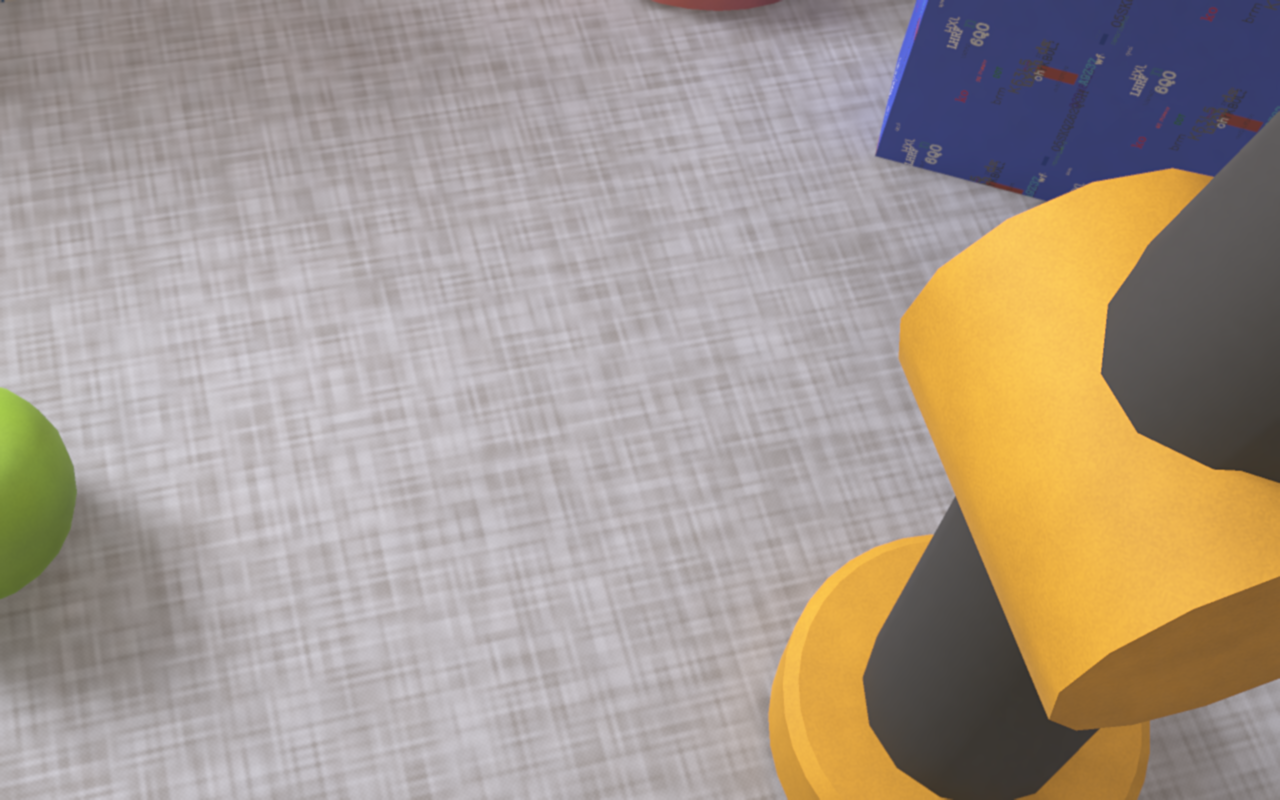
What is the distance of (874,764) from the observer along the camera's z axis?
0.486 m

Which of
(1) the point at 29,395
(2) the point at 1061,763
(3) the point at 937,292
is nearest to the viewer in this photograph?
(3) the point at 937,292

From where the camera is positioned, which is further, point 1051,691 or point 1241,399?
point 1051,691

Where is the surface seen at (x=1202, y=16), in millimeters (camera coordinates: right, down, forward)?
(185, -126, 549)

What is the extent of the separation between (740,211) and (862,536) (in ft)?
0.454

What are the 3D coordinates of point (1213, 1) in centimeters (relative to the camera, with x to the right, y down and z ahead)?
(18.6, -12.9, 54.3)

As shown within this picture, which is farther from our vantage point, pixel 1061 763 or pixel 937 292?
pixel 1061 763

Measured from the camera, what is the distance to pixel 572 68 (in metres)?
0.655

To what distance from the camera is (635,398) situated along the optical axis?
0.581 meters

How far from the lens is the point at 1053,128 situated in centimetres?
60.9

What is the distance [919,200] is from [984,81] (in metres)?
0.057

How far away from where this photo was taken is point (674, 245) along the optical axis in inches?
24.26

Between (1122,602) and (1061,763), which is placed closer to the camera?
(1122,602)

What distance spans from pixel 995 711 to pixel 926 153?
27.4 centimetres

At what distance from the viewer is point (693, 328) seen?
0.599 meters

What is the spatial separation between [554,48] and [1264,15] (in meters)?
0.264

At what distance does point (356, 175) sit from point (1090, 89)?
0.266 meters

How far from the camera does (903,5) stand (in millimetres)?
689

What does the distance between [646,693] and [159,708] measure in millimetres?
149

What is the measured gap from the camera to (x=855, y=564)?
1.704ft

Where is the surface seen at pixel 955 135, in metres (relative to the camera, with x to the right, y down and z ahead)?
(0.118, -0.099, 0.625)

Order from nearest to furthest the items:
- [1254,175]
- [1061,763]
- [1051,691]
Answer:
[1254,175]
[1051,691]
[1061,763]

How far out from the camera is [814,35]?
2.218ft
